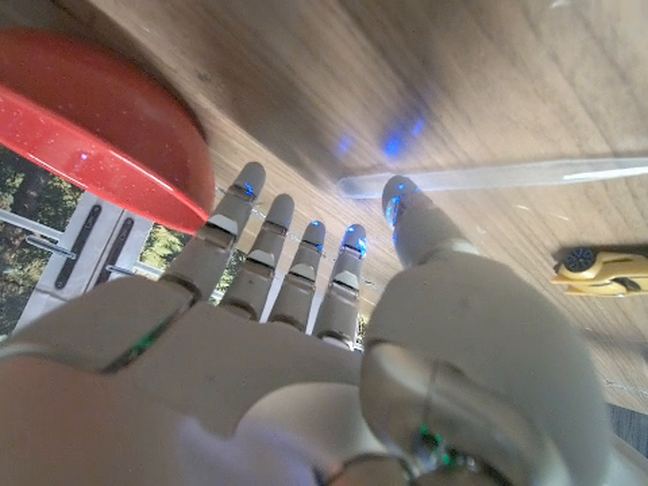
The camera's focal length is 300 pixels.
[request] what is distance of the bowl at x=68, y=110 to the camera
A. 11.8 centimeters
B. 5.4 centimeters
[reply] A. 11.8 centimeters
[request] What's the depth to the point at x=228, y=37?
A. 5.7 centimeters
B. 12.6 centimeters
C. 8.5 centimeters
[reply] B. 12.6 centimeters
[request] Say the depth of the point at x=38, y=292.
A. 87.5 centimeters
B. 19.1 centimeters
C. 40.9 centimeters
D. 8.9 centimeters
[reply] C. 40.9 centimeters
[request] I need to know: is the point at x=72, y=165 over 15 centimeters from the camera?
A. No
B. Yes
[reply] B. Yes
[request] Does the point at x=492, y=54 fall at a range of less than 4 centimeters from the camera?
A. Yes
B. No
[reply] B. No
